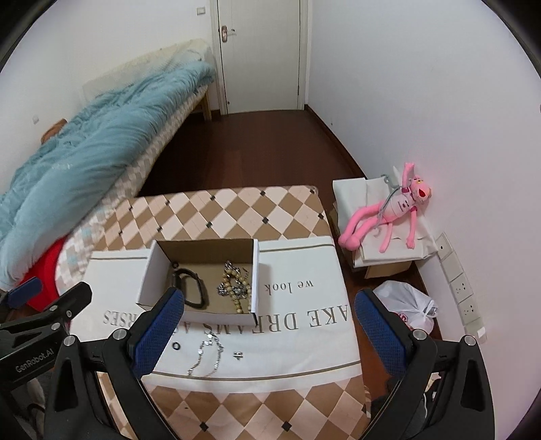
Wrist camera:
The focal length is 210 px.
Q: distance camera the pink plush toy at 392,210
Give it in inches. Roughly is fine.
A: 28
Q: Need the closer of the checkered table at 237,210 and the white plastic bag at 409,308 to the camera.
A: checkered table
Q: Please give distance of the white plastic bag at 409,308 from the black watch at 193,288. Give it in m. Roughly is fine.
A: 0.67
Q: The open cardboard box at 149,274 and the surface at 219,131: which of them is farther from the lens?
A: surface at 219,131
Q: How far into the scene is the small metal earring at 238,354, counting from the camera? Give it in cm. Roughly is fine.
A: 27
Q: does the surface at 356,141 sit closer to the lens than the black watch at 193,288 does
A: Nope.
